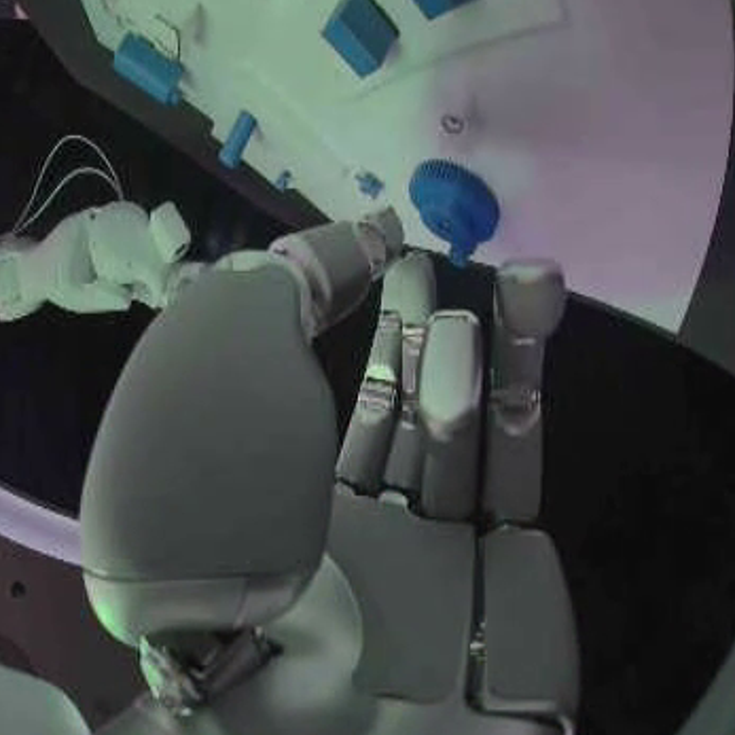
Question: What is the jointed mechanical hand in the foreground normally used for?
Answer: It is normally used for grasping and manipulating objects.

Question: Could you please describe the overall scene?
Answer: A grey robotic hand with jointed fingers extends toward a pale table that holds several blue objects, including a round piece with a ridged edge and some block-like items. A second pale mechanical hand is visible at the left against a dark background. The lighting gives the scene a green and purple tint.

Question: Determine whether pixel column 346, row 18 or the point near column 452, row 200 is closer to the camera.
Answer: pixel column 346, row 18

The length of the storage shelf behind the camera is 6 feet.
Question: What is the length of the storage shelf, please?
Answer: The storage shelf is 6 feet long.

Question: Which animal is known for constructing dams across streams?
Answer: The beaver is known for constructing dams across streams.

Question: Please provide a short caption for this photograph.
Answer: Robotic hand beside a table of blue parts

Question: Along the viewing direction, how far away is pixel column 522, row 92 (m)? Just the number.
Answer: 0.080

